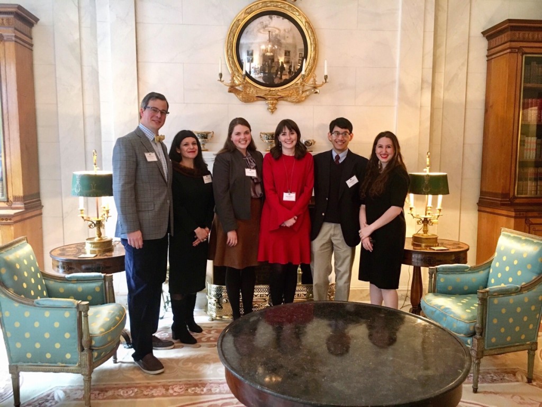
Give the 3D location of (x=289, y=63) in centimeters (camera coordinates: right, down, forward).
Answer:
(17, -128, 368)

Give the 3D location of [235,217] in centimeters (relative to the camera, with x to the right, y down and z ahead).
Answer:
(-25, 9, 283)

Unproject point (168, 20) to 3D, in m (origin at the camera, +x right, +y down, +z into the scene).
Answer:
(-0.92, -1.63, 3.60)

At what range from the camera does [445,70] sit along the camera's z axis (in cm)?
387

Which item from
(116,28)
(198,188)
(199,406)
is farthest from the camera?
(116,28)

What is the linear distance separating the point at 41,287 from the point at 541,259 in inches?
119

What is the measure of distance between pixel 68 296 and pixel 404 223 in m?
2.28

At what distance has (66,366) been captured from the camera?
2125 millimetres

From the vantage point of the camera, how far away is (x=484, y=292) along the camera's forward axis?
225cm

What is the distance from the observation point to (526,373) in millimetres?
2496

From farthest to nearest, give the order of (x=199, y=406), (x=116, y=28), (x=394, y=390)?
(x=116, y=28) > (x=199, y=406) > (x=394, y=390)

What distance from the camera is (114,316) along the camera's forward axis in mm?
2316

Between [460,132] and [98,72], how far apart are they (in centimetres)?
346

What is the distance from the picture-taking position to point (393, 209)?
274 centimetres

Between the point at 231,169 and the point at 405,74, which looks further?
the point at 405,74

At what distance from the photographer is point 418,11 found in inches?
145

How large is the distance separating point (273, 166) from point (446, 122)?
2091 mm

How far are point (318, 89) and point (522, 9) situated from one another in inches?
83.9

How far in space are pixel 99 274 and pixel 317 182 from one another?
5.20 feet

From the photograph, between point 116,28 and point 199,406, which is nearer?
point 199,406

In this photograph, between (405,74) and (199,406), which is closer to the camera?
(199,406)

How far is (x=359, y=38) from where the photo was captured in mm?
3740

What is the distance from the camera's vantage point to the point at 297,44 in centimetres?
367
